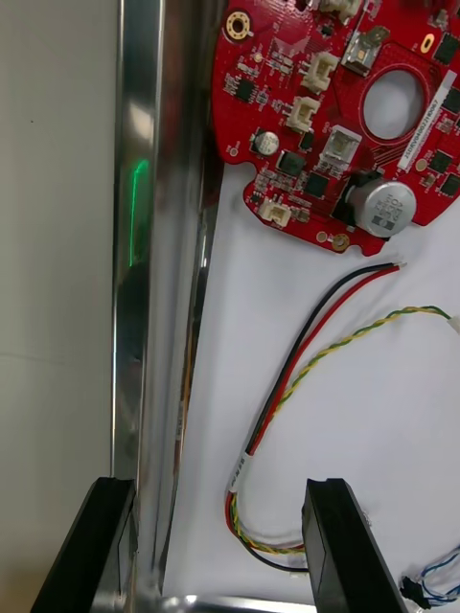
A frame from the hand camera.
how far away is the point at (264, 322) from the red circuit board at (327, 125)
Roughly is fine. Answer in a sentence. They're about 70 mm apart.
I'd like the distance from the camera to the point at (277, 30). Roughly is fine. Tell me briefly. Maybe 99 mm.
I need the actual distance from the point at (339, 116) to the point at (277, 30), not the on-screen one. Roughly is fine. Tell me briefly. Just about 29 mm.
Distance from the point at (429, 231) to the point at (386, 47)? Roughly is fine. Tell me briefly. Estimated: 59 mm.
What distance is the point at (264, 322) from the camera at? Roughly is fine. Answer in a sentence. The camera is 144 mm from the point at (264, 322).
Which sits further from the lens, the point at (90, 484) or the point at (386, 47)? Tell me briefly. Farther: the point at (90, 484)
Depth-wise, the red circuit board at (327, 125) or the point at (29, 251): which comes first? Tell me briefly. the red circuit board at (327, 125)
